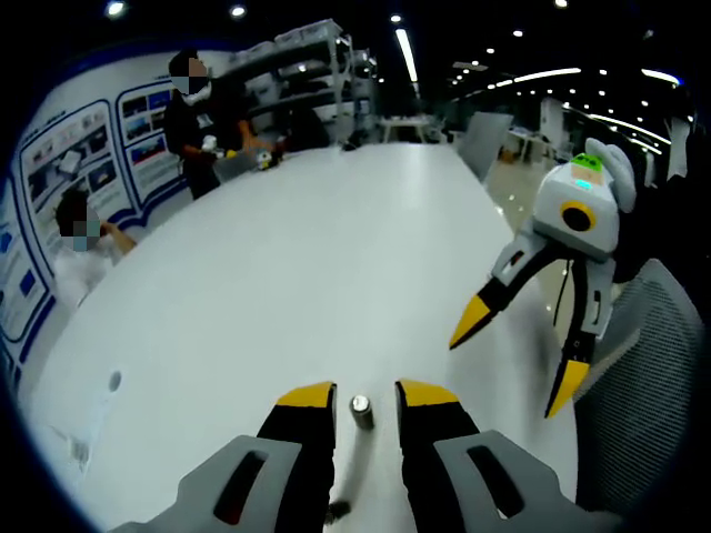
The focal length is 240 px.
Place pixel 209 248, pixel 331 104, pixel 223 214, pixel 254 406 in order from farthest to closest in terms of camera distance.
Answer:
1. pixel 331 104
2. pixel 223 214
3. pixel 209 248
4. pixel 254 406

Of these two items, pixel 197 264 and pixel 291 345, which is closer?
pixel 291 345

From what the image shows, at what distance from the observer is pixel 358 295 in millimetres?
305

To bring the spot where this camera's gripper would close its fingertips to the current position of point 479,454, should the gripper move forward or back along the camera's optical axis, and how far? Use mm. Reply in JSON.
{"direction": "back", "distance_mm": 67}

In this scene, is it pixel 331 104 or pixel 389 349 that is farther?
pixel 331 104

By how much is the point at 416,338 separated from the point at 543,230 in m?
0.169

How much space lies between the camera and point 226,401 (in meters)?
0.192

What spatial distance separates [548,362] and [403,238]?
11.93 inches

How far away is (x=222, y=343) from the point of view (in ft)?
0.831

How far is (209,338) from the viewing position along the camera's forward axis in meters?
0.261

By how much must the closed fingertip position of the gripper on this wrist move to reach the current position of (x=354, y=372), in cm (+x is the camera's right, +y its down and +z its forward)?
(-0.9, 4.1, 10.3)

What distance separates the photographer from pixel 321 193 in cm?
63.9

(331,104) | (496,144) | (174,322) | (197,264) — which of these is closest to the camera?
(174,322)

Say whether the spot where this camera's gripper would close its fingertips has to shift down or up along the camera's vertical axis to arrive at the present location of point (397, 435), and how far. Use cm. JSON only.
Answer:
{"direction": "down", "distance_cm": 8.1}

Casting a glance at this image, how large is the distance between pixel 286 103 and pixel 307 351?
93.45 inches

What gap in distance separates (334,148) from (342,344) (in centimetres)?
145.8

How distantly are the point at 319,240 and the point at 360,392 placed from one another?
295mm

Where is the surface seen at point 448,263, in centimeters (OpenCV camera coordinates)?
(13.3, -1.3, 33.8)

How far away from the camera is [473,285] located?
0.295 meters

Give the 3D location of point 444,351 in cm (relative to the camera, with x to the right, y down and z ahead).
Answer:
(8.9, 8.3, 22.5)

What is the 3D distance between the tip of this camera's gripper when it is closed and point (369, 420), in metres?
0.068

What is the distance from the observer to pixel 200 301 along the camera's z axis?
32.0 centimetres

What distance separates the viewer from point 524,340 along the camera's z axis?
0.707 feet

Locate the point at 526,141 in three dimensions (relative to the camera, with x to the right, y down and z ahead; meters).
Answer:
(3.573, -2.812, 3.554)

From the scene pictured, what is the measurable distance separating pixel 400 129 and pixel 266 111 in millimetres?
3010

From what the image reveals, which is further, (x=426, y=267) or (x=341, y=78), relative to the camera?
(x=341, y=78)

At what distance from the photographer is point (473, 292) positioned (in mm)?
286
